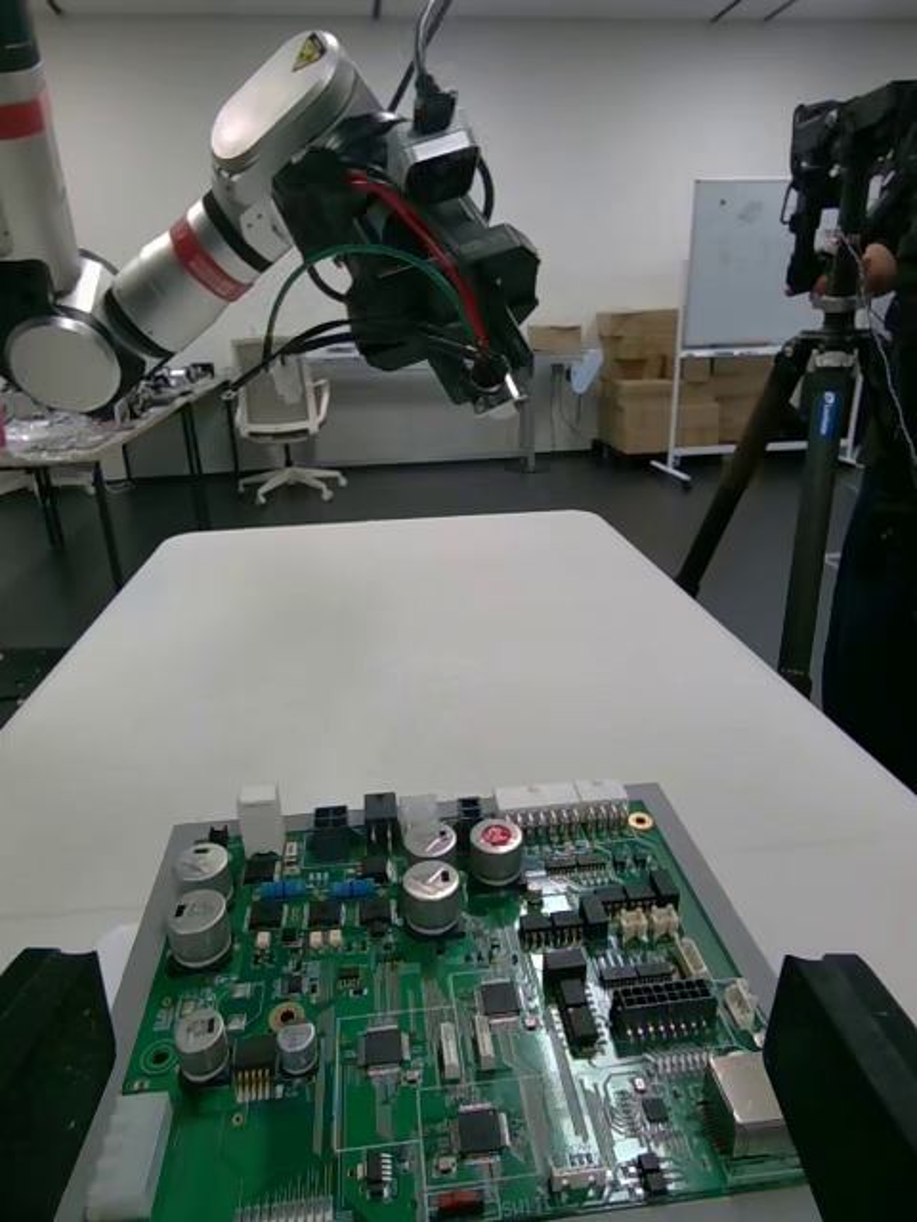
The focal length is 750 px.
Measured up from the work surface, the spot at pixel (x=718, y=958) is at 14.7cm.
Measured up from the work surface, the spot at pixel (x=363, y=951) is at 14.4cm.
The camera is 32.4cm above the work surface.
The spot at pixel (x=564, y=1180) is 14.5cm above the work surface.
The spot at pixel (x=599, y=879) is 14.6cm above the work surface.
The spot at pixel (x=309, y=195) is 39.8cm above the work surface.
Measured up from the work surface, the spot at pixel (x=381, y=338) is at 31.5cm.
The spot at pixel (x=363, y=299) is 33.7cm above the work surface.
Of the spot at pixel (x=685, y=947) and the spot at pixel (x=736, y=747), the spot at pixel (x=685, y=947) is higher.
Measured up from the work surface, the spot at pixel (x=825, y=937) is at 0.0cm.
